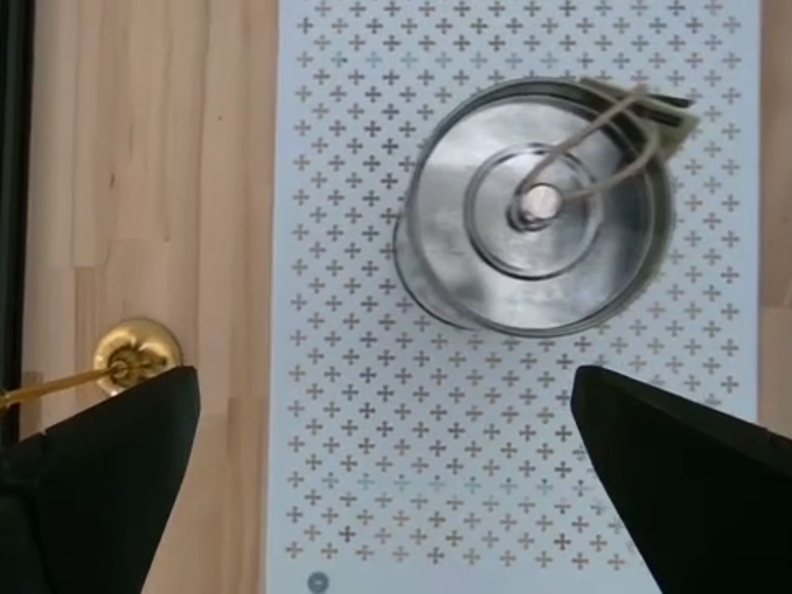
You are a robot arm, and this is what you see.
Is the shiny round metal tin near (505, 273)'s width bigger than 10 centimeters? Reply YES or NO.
NO.
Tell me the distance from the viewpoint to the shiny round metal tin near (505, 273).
15.8 centimeters.
